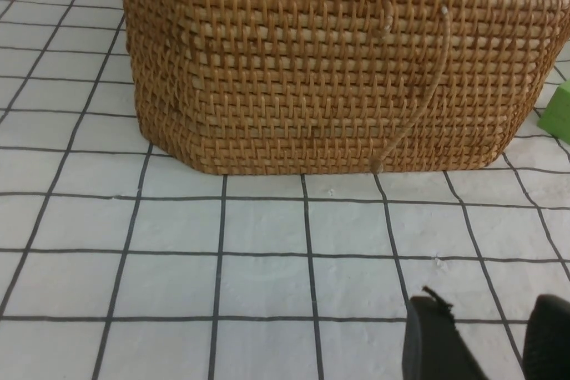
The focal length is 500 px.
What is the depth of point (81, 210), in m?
0.271
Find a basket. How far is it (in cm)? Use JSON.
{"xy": [322, 82], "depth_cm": 26.3}
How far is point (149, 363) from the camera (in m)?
0.212
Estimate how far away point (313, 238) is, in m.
0.270
